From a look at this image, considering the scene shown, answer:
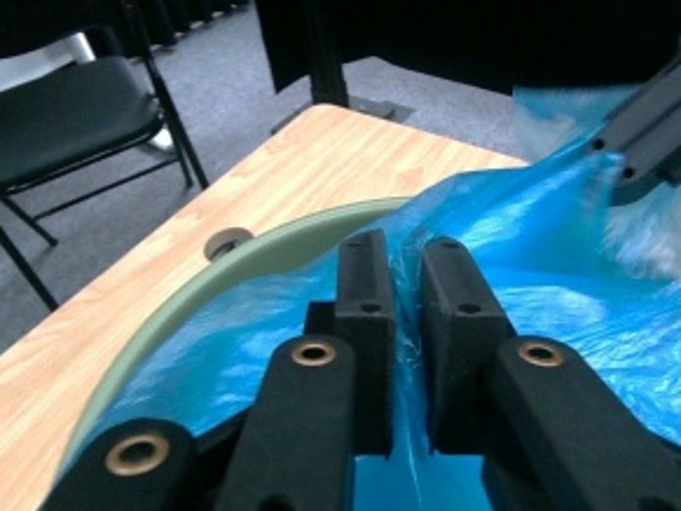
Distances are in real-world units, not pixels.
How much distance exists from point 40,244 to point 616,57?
5.177 feet

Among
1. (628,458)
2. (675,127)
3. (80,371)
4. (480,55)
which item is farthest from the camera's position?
(480,55)

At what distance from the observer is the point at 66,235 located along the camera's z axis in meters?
1.48

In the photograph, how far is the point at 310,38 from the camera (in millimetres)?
1469

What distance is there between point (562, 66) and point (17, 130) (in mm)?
1238

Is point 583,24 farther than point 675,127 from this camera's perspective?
Yes

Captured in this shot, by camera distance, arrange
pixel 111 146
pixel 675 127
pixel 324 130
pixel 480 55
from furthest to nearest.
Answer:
pixel 480 55, pixel 111 146, pixel 324 130, pixel 675 127

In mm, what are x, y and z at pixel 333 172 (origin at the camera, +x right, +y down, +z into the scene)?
(-7, -90, 554)

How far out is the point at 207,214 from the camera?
0.53 meters

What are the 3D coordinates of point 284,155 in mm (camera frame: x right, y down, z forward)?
(-64, -114, 586)

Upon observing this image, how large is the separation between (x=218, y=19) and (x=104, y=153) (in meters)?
1.69

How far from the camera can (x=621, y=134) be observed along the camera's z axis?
5.30 inches

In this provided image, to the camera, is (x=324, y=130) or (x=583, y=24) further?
(x=583, y=24)

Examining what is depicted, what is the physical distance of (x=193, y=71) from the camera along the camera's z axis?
209.8 cm

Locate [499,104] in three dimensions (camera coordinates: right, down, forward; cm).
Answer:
(49.4, -46.8, 156.4)

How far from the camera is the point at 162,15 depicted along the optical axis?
2.15 metres

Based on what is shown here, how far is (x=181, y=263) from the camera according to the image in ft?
1.60

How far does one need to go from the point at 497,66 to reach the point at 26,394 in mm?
1316

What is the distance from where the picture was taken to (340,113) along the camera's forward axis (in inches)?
24.87

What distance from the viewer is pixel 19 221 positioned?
1552 millimetres

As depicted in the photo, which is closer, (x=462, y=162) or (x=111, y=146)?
(x=462, y=162)

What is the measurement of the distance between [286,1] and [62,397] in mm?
1293

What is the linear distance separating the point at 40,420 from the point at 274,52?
4.371 feet
